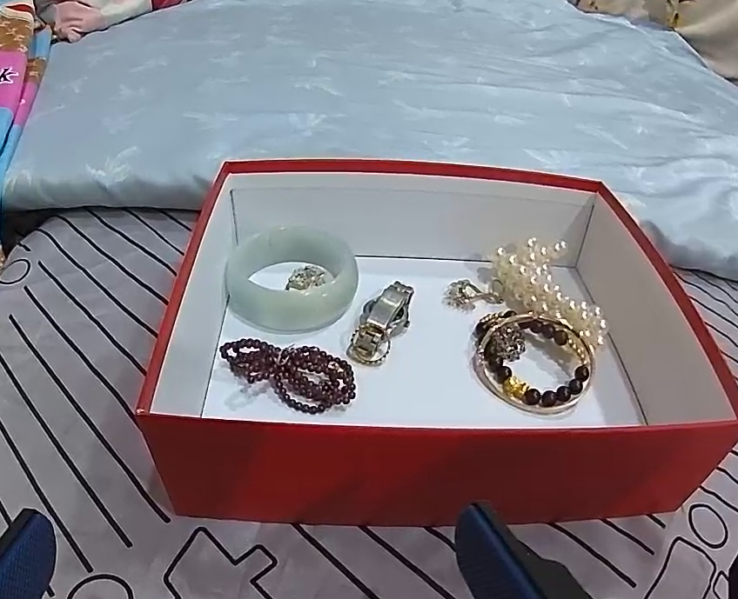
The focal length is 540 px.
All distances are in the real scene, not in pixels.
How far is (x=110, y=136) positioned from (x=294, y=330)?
0.778ft

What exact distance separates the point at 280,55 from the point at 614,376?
46.8cm

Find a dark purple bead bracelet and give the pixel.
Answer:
[291,377]

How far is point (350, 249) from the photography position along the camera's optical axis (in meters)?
0.300

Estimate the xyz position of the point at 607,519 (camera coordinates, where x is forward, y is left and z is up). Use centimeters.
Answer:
(20.3, -10.8, -9.0)

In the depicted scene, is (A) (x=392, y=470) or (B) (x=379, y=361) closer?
(A) (x=392, y=470)

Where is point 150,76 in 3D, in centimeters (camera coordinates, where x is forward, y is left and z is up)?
(48.4, 21.2, 23.7)

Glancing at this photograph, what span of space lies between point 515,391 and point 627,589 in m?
0.108

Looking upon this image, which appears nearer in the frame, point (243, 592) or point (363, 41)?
point (243, 592)

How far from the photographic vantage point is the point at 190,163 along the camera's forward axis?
0.337 meters

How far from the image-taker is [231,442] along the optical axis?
0.155m

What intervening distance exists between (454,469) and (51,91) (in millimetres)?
539

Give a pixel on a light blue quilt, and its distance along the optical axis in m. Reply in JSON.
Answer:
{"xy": [382, 80], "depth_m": 0.493}

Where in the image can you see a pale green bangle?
[291,285]

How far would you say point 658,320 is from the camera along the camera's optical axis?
24.5cm

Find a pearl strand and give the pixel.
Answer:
(547, 292)

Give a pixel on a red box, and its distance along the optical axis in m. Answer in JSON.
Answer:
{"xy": [425, 471], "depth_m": 0.169}

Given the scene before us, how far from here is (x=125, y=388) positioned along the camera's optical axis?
233mm

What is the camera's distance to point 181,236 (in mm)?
334

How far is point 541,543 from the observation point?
19.4cm

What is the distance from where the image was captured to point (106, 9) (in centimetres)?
68.0

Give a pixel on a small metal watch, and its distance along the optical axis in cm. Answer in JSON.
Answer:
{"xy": [382, 322], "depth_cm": 26.8}
